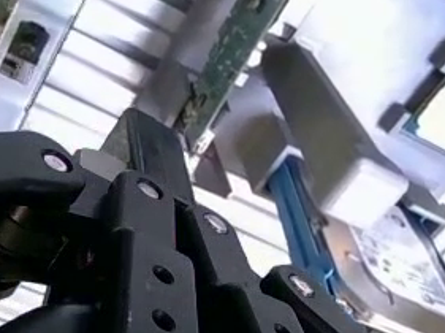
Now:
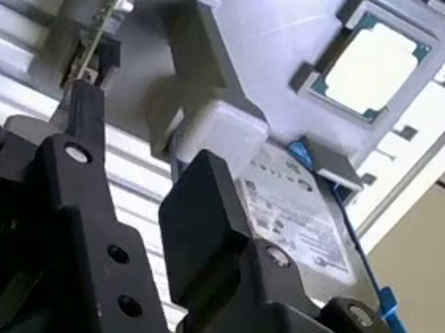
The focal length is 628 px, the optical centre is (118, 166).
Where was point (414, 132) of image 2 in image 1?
out of view
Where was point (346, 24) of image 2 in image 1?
[439, 68]
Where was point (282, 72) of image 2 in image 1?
[372, 112]
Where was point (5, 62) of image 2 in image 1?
[110, 103]
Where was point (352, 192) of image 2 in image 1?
[440, 226]
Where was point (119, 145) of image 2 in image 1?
hidden
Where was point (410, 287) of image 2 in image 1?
hidden
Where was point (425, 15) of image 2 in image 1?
out of view
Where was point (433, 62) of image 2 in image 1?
out of view
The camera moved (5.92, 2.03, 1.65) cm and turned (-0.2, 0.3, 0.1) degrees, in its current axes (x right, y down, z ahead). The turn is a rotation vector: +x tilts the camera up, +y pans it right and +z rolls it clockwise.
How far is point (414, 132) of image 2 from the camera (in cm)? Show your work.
Match in image 1: out of view, so can't triangulate
Depth by eye ≈ 39.9 cm
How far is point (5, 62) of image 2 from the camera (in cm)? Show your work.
Match in image 1: (110, 103)
Lens distortion: small
Without the rotation = (110, 103) rotated by (0.2, -0.3, -0.1) degrees = (107, 101)
Disparity in x = 107 − 5 = 102 px
Pixels from centre = 107 − 118 = -11 px
Depth = (focal length × move right − pixels from centre × move ahead) / disparity = (628 × 5.92 − (-11) × 1.65) / 102 = (3717.76 − (-18.15)) / 102 = 3735.91 / 102 = 36.6 cm
